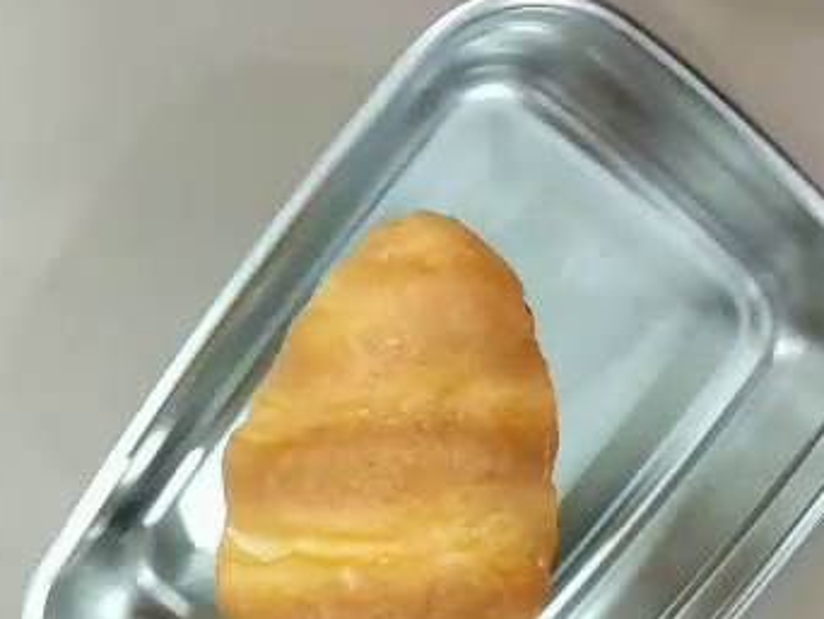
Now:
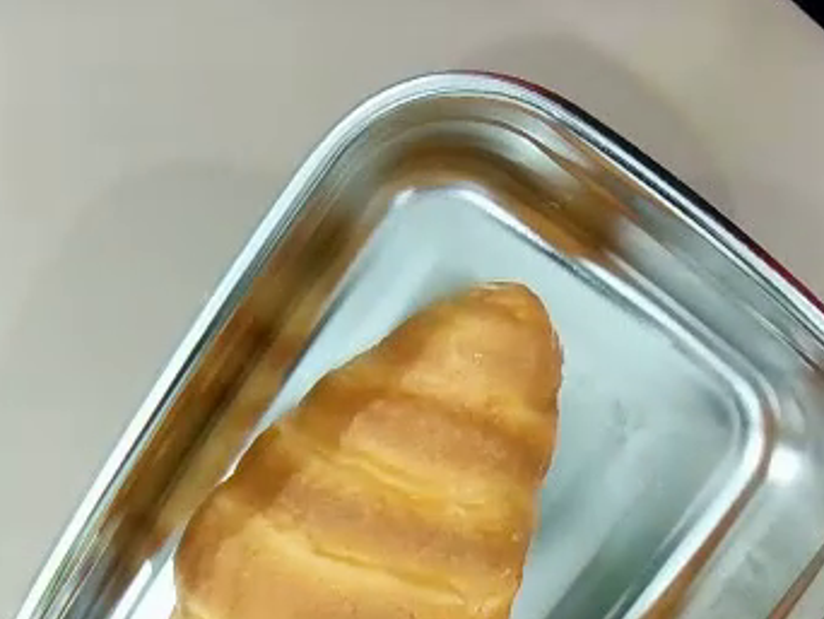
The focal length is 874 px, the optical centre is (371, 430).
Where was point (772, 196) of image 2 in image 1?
[781, 121]
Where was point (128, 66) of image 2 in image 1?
out of view
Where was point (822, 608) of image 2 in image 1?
out of view
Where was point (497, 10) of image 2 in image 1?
out of view
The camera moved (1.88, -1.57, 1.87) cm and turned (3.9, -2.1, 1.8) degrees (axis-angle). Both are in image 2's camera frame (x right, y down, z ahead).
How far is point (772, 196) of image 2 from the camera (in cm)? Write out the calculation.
Same point in image 1: (781, 121)
Lens distortion: too large to triangulate
Depth: about 18.1 cm
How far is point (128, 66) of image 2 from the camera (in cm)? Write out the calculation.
Same point in image 1: out of view, so can't triangulate
Depth: about 17.9 cm
